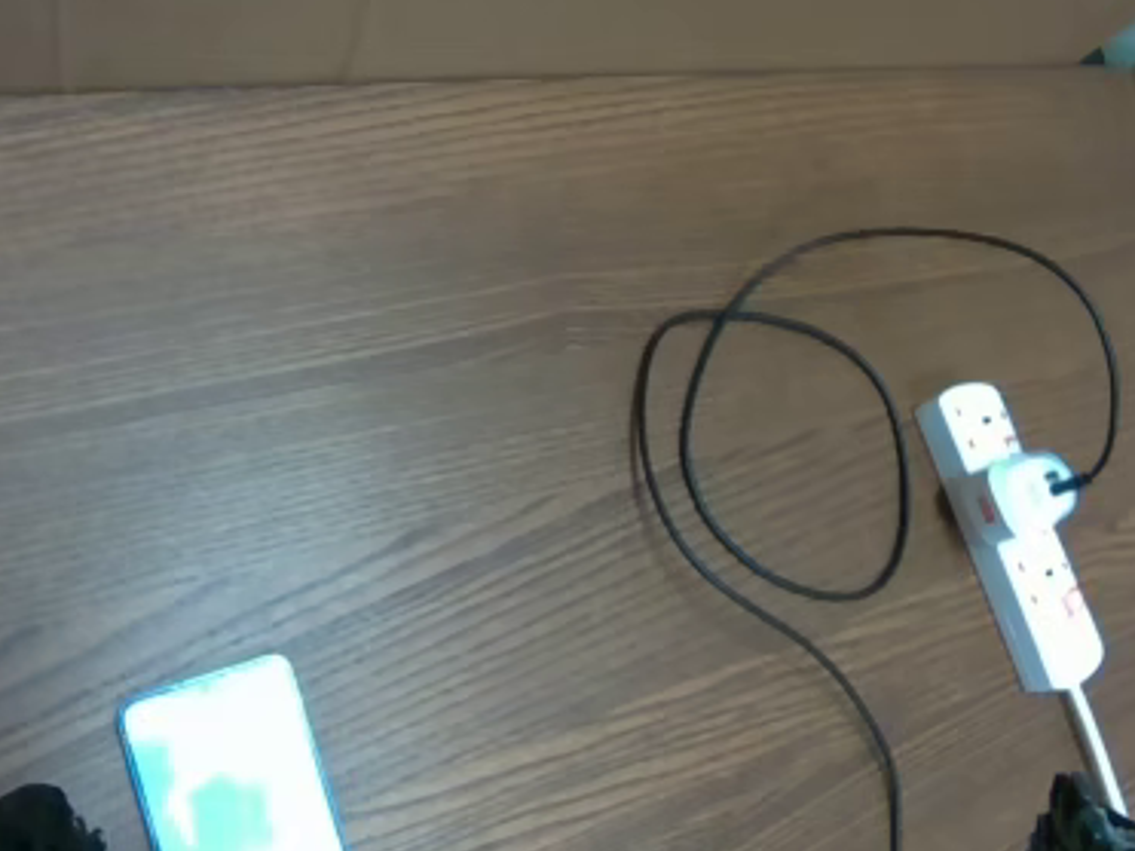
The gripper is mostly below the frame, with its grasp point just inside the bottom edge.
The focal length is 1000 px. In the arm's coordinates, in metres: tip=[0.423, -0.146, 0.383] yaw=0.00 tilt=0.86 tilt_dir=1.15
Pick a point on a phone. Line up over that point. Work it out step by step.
Phone: pixel (237, 806)
Going straight down, the gripper lands at: (184, 809)
Gap right in the image ≈ 0.022 m
Gap up in the image ≈ 0.001 m
Image right, in the arm's axes = (cos(yaw), sin(yaw)) = (cos(0.00), sin(0.00)) = (1.000, 0.000)
Image up, in the arm's axes = (-sin(yaw), cos(yaw)) = (0.000, 1.000)
Move = gap right × image right + gap up × image up = 0.022 × (1.000, 0.000) + 0.001 × (0.000, 1.000) = (0.022, 0.001) m
Goal = tip + move = (0.423, -0.146) + (0.022, 0.001) = (0.445, -0.145) m
Length of the move = √(0.022² + 0.001²) = 0.022 m
Already lined up (within 0.02 m)? 0.022 ≥ 0.02, so no
